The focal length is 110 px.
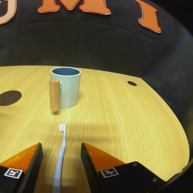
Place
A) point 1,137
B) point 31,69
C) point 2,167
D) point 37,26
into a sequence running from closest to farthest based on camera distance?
point 2,167 < point 1,137 < point 37,26 < point 31,69

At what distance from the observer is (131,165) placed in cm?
7.5

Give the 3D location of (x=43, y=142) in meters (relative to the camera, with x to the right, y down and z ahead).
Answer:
(-0.095, 0.101, 0.161)

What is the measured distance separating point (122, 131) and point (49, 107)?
20.4 cm

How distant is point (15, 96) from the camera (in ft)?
0.825

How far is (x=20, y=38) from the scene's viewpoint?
37.5 cm

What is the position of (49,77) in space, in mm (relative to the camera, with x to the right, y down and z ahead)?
(-198, -95, 406)

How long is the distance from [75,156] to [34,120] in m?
0.133

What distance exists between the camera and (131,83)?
0.522m

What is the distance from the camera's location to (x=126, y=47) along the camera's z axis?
49.4cm

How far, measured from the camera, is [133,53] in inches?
20.42

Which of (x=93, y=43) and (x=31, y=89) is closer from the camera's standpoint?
(x=31, y=89)

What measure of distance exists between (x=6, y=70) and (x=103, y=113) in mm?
621

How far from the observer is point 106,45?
19.05 inches

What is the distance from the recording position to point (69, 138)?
0.614ft

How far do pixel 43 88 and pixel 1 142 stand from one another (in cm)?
25.2

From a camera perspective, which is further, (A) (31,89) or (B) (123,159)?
(A) (31,89)
